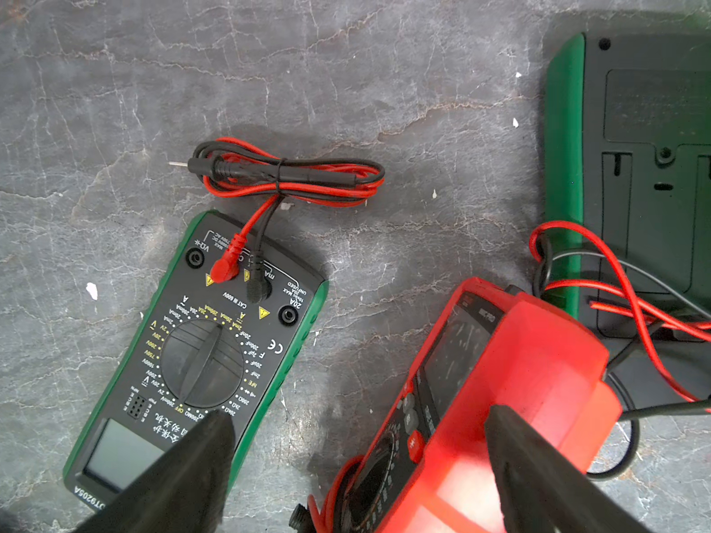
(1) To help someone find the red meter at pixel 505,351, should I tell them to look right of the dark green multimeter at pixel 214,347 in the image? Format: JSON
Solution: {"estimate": "yes"}
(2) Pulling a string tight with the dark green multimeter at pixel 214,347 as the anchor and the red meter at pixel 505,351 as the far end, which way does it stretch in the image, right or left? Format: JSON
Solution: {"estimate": "right"}
